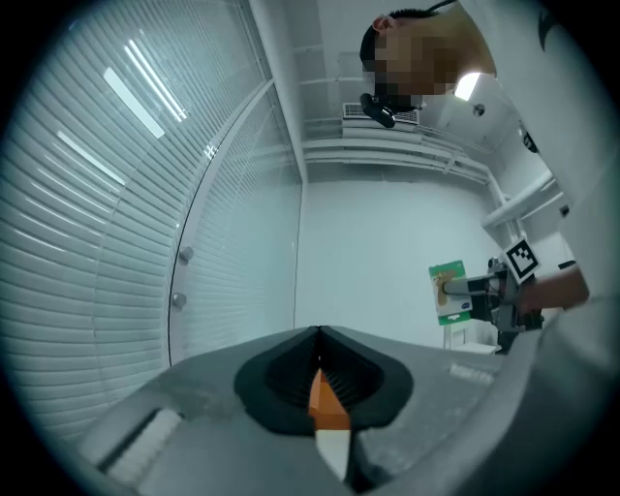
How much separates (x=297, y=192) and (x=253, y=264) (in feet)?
3.448

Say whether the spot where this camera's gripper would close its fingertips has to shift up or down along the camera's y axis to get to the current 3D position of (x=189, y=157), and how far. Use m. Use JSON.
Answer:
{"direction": "up", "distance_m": 0.303}

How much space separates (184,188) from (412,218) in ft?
6.559

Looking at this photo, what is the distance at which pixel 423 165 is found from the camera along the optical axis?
1530 mm

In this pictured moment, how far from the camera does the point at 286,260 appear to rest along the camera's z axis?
108.2cm

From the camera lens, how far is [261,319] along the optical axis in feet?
2.212

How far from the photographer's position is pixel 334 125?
1.664m

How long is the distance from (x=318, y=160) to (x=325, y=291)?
157.7 cm

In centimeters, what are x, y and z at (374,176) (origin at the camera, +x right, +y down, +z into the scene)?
(91.3, -103.3, 187.9)

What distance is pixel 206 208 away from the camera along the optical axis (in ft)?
1.267

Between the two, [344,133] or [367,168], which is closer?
[344,133]

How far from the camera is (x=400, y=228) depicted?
149.9cm

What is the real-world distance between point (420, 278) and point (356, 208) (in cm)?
103.8

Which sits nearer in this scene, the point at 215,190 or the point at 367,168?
the point at 215,190

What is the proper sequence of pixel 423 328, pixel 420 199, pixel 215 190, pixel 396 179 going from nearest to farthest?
pixel 215 190, pixel 423 328, pixel 420 199, pixel 396 179

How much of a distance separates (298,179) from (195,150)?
4.236ft

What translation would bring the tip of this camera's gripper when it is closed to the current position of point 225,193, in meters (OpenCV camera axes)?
(-0.318, -0.254, 0.358)

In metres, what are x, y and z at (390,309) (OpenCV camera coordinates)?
(0.725, 0.553, 1.172)

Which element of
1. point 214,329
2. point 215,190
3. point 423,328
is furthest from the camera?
point 423,328

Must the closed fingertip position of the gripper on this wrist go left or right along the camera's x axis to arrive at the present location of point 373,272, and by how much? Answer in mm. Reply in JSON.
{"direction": "right", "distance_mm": 592}

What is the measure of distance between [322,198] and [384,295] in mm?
1318

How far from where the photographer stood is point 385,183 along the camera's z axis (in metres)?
1.808

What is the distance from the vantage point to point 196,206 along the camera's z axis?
1.042ft

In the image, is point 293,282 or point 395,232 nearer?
point 293,282

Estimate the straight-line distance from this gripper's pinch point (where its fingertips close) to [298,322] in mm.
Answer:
1247

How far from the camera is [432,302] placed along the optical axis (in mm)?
1135

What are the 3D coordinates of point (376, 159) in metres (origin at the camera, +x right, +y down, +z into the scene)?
(0.867, -1.183, 1.664)
